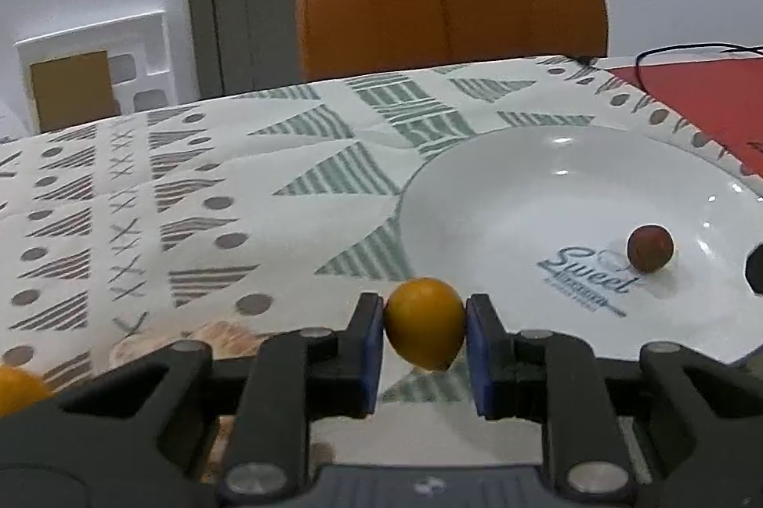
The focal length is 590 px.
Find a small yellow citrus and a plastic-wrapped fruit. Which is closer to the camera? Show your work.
Small yellow citrus: at (422, 309), depth ≈ 14.3 cm
Plastic-wrapped fruit: at (649, 242), depth ≈ 28.9 cm
Depths: 14.3 < 28.9
Answer: small yellow citrus
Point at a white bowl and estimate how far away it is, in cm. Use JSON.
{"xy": [526, 217], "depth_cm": 33.8}
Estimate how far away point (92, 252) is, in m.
0.304
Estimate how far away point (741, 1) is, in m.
0.918
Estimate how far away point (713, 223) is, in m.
0.312
